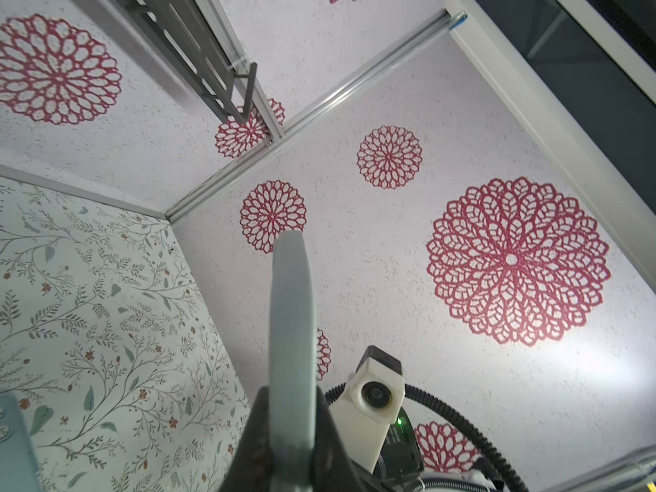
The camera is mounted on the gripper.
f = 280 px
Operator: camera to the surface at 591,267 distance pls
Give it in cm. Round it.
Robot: ~73 centimetres.
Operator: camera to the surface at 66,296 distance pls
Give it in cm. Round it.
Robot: ~37 centimetres.
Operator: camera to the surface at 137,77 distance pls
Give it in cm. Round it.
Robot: ~43 centimetres.
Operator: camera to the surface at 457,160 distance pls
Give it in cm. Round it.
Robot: ~77 centimetres.
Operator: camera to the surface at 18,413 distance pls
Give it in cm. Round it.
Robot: ~26 centimetres.
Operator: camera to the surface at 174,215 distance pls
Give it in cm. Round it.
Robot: ~81 centimetres.
